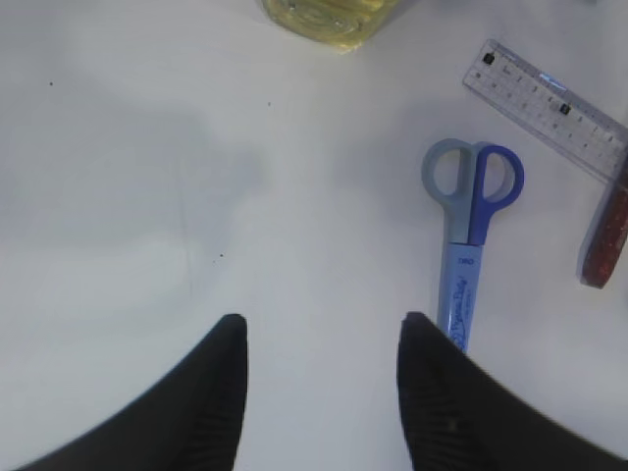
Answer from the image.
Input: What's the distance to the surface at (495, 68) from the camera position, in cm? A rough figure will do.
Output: 26 cm.
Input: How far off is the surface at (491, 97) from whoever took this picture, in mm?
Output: 263 mm.
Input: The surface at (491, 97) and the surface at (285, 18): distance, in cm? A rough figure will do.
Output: 12 cm.
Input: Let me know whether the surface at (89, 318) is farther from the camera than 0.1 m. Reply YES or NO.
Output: YES.
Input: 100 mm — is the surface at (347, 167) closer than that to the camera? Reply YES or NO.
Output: NO.
